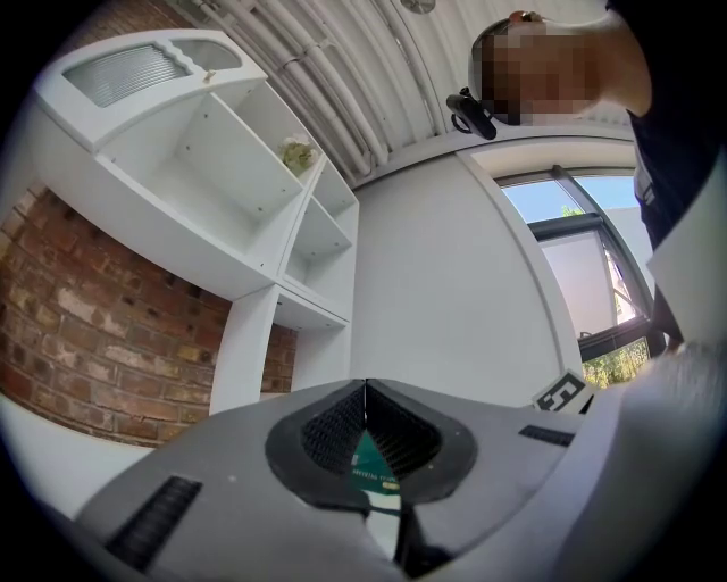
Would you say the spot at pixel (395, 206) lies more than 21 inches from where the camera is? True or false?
true
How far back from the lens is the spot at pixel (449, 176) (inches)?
45.3
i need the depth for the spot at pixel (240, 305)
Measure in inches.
15.9
